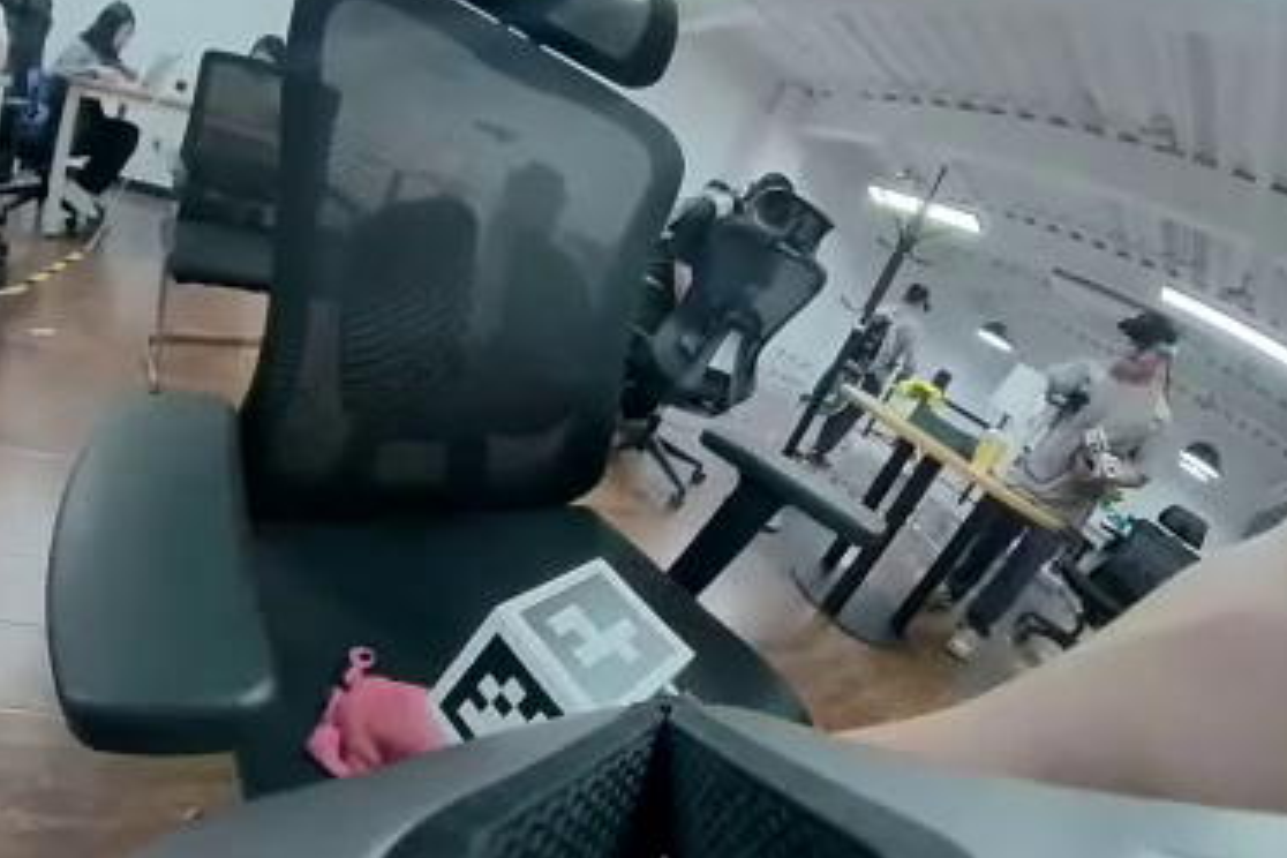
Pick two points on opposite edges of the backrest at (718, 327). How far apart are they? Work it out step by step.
Actual size ≈ 62.4 cm
Opposite edges: (670, 400), (780, 236)
Size in the image = sqrt((780 - 670)^2 + (400 - 236)^2) = 197 px
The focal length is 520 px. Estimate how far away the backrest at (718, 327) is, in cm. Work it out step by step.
Depth = focal length * actual size / size in the image = 520 * 62.4 / 197 = 164.7 cm
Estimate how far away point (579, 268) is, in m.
0.569
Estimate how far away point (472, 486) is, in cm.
57.5
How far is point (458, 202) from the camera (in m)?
0.456
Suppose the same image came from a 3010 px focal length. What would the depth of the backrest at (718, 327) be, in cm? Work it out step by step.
Depth = focal length * actual size / size in the image = 3010 * 62.4 / 197 = 953.4 cm
